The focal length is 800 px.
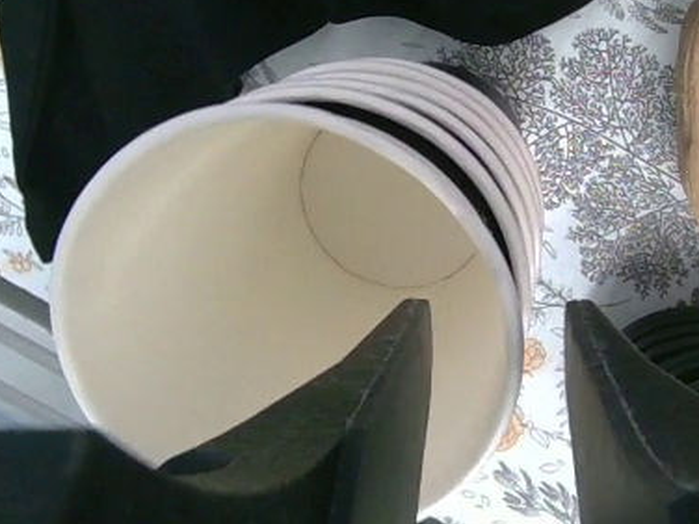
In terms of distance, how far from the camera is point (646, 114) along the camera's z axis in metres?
0.31

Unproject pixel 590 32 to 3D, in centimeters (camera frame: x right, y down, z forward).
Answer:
(9.5, -9.2, 30.2)

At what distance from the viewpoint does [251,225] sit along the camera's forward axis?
22.9 centimetres

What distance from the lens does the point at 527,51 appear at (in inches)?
12.28

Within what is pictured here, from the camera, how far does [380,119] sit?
0.558 ft

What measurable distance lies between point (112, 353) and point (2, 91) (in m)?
0.25

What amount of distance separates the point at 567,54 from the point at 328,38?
9.8 cm

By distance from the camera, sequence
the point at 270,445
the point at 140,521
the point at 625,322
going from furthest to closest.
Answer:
the point at 625,322
the point at 270,445
the point at 140,521

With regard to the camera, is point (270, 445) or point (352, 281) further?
point (352, 281)

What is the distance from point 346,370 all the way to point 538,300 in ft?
0.82

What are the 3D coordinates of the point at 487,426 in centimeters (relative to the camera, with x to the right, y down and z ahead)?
(2.8, 3.2, 15.8)

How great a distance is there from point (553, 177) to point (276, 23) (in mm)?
128

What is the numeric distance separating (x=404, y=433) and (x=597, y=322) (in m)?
0.04

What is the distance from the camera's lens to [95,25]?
33.5 cm

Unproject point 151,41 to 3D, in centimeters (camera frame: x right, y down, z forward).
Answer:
(-7.6, -8.8, 33.2)

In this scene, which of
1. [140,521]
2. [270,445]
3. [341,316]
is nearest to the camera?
[140,521]

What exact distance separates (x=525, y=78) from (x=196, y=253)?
170mm

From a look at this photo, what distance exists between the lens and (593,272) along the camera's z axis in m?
0.34

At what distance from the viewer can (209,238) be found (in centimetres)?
21.1

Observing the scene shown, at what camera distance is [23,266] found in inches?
16.30

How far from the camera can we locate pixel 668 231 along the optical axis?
0.32 m

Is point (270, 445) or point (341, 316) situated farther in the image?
point (341, 316)

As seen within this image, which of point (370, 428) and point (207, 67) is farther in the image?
point (207, 67)
